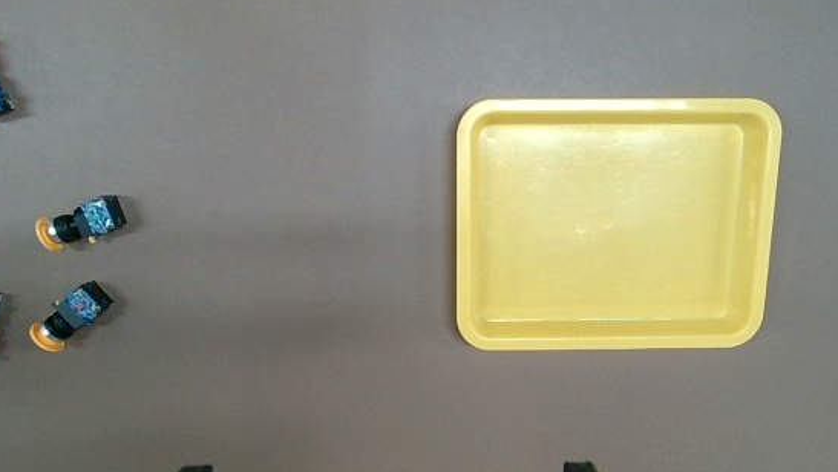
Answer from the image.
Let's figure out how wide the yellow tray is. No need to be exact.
13 in
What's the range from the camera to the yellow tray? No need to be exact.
24 in
